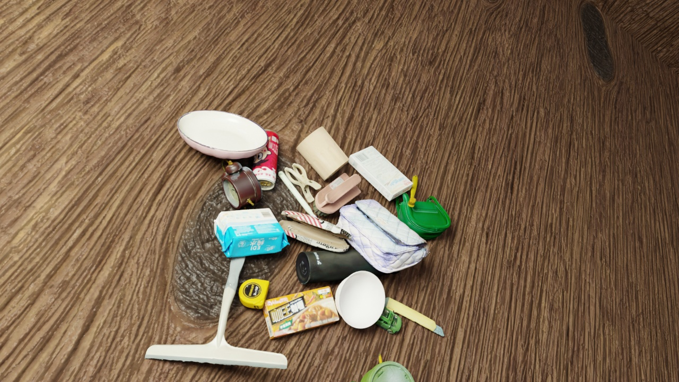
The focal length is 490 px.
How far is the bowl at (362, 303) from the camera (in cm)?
104.1
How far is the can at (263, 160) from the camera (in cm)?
110.2
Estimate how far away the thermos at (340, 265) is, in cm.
108.9
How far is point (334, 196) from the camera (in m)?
1.099
